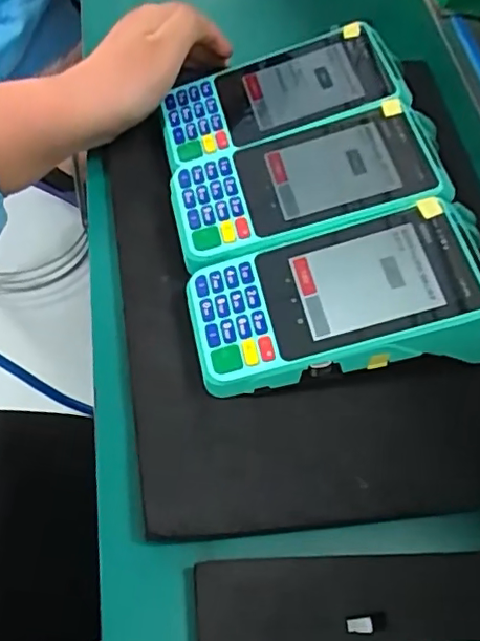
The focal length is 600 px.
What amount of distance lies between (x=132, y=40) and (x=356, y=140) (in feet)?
0.476

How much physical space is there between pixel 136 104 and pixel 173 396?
7.19 inches

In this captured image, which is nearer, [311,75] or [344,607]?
[344,607]

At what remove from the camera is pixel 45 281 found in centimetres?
126.1

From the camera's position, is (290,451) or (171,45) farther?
(171,45)

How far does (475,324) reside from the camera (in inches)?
11.78

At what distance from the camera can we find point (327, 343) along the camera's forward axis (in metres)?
0.300

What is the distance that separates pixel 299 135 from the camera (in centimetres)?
37.1

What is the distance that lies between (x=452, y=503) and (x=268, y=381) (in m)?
0.110

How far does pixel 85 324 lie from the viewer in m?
1.311

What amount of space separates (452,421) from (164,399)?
6.01 inches

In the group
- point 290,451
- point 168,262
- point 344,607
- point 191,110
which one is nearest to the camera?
point 344,607

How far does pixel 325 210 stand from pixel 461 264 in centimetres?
7.6

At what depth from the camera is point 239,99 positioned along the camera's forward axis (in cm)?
40.8

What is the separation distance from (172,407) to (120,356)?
0.044 metres

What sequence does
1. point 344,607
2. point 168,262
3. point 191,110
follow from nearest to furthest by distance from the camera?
point 344,607 < point 168,262 < point 191,110

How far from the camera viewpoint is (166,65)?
1.204 ft

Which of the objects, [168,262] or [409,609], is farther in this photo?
[168,262]

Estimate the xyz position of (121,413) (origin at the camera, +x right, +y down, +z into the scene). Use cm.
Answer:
(-6.4, 5.0, 31.1)

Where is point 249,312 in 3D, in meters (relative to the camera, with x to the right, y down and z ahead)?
(0.004, -0.003, 0.316)

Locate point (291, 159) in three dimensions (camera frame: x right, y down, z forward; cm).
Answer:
(2.9, -9.2, 36.7)

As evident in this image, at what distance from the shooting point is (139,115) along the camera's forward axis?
385mm

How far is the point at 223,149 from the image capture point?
377 mm
